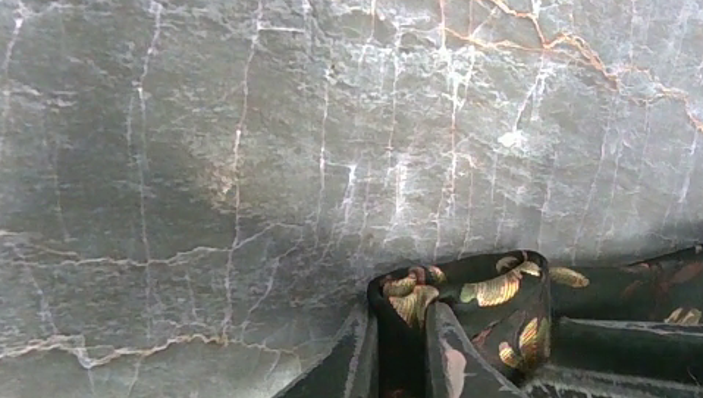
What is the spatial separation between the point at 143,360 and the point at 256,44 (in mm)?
66

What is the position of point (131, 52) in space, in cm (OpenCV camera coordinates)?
(-3.9, -2.6, 11.8)

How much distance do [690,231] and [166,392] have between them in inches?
6.87

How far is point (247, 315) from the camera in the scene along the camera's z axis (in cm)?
13.7

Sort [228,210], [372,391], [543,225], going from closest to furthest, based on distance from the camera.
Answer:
1. [372,391]
2. [228,210]
3. [543,225]

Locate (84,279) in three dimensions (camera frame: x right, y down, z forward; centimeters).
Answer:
(-4.9, 1.5, 12.1)

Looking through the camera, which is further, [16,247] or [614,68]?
[614,68]

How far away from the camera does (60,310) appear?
12.0 cm

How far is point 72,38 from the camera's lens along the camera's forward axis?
11.3 centimetres

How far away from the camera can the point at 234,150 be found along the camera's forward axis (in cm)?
12.9

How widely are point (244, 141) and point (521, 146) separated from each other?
0.074 meters

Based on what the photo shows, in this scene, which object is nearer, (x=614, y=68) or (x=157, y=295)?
(x=157, y=295)

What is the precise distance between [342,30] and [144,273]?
0.063 metres

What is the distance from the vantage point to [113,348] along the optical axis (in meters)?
0.125

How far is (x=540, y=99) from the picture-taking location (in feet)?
0.539

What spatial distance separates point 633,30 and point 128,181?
0.140 metres

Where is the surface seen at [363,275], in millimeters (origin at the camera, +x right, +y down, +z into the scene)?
(3, 18, 149)

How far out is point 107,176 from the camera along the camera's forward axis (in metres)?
0.120

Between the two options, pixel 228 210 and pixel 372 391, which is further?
pixel 228 210

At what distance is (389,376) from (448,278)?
2.8 cm

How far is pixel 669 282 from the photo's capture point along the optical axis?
7.39 inches

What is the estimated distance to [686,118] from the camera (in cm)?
19.4

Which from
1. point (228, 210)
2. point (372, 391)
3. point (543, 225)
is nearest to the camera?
point (372, 391)
